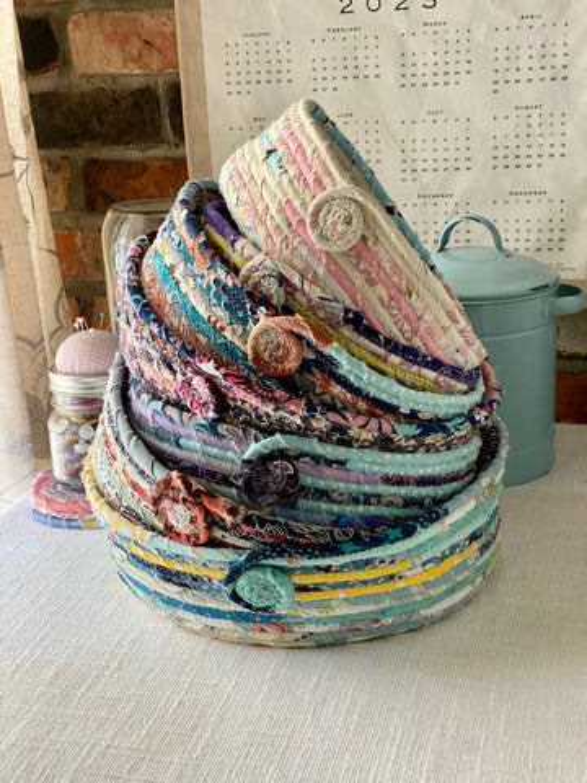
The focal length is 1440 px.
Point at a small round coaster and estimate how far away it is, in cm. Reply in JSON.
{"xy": [59, 503], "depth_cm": 114.9}
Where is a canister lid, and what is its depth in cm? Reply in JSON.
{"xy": [489, 268], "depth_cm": 117.4}
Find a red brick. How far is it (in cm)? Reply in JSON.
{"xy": [124, 41], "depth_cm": 147.0}
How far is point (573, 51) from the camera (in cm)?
131.9
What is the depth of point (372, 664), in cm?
96.0
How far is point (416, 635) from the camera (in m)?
0.990
